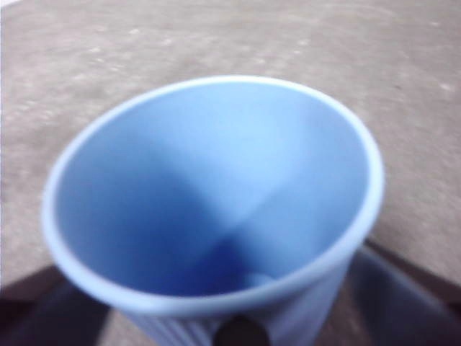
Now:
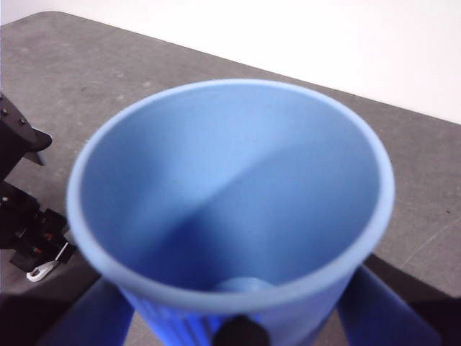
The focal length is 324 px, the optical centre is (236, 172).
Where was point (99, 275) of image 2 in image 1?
on the gripper
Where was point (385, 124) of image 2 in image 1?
out of view
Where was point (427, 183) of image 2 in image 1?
out of view
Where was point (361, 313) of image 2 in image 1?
on the gripper
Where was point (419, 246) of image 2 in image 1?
out of view
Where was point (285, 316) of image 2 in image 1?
on the gripper
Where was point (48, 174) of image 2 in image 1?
out of view
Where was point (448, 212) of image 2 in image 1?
out of view
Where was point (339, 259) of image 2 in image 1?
on the gripper
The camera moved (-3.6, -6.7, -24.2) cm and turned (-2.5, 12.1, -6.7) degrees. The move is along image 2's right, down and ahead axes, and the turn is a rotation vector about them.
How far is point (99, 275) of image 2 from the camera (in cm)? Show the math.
Match in image 1: it moves with the camera, so can't triangulate
Depth ~ 8.5 cm
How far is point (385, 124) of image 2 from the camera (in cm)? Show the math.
Match in image 1: out of view, so can't triangulate
Depth ~ 66.8 cm
